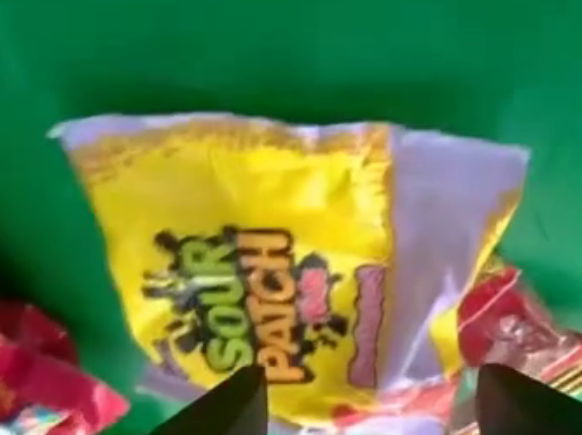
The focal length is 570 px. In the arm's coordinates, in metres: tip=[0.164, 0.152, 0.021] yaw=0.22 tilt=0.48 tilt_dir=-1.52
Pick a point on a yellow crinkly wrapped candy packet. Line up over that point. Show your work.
Yellow crinkly wrapped candy packet: pixel (257, 262)
Spot straight below the gripper: (382, 381)
Offset right in the image ≈ -0.024 m
Offset up in the image ≈ 0.023 m
Image right, in the arm's axes = (cos(yaw), sin(yaw)) = (cos(0.22), sin(0.22)) = (0.976, 0.218)
Image up, in the arm's axes = (-sin(yaw), cos(yaw)) = (-0.218, 0.976)
Move = offset right × image right + offset up × image up = -0.024 × (0.976, 0.218) + 0.023 × (-0.218, 0.976) = (-0.028, 0.017) m
New position = tip + move = (0.164, 0.152) + (-0.028, 0.017) = (0.136, 0.169) m
Length of the move = √((-0.028)² + 0.017²) = 0.033 m
Lined up before moving (within 0.02 m)? 0.033 ≥ 0.02, so no
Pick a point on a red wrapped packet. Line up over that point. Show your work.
Red wrapped packet: pixel (526, 353)
Spot straight below the gripper: (382, 381)
Offset right in the image ≈ 0.031 m
Offset up in the image ≈ -0.005 m (as if seen from straight overhead; perspective puts the point's pixel above the landing spot)
Image right, in the arm's axes = (cos(yaw), sin(yaw)) = (cos(0.22), sin(0.22)) = (0.976, 0.218)
Image up, in the arm's axes = (-sin(yaw), cos(yaw)) = (-0.218, 0.976)
Move = offset right × image right + offset up × image up = 0.031 × (0.976, 0.218) + (-0.005) × (-0.218, 0.976) = (0.031, 0.002) m
New position = tip + move = (0.164, 0.152) + (0.031, 0.002) = (0.195, 0.154) m
Length of the move = √(0.031² + 0.002²) = 0.031 m
Lined up before moving (within 0.02 m)? 0.031 ≥ 0.02, so no
